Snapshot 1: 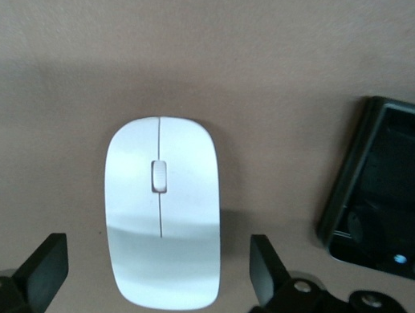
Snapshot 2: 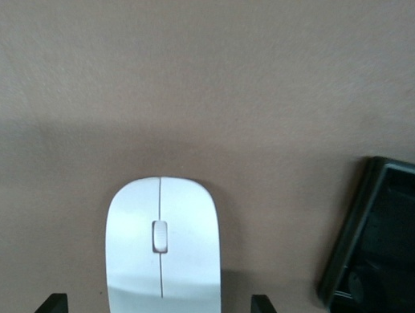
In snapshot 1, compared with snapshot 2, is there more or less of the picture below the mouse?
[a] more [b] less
a

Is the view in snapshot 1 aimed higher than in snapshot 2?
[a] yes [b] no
b

